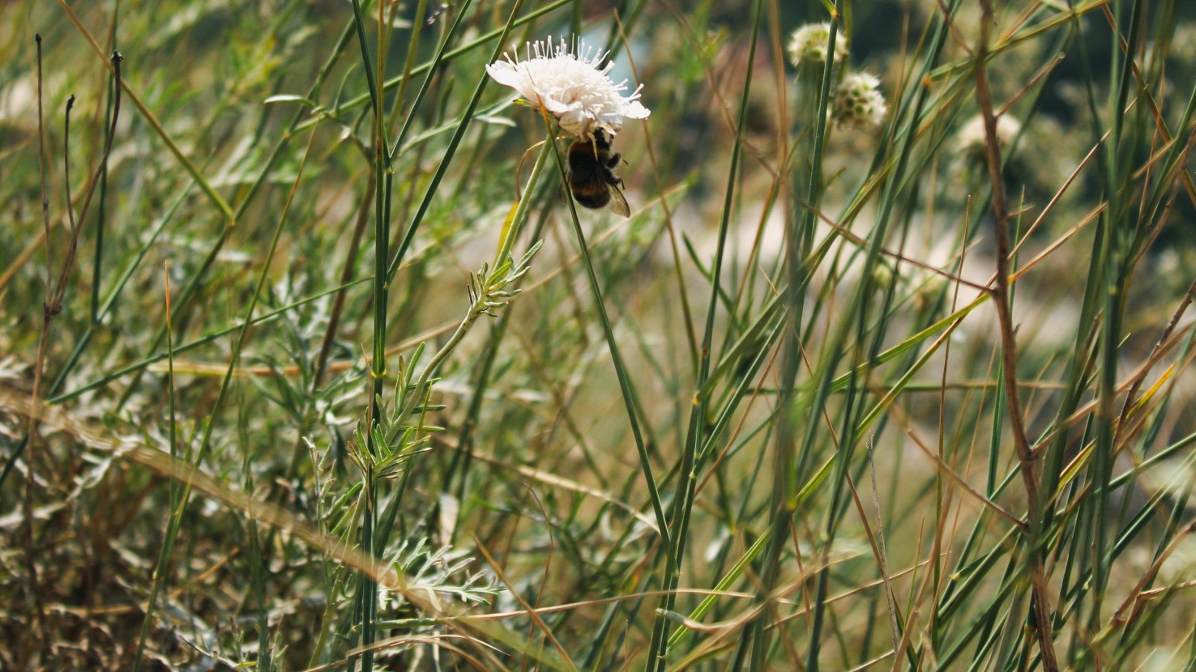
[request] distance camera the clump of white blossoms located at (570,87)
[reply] About 26.4 cm.
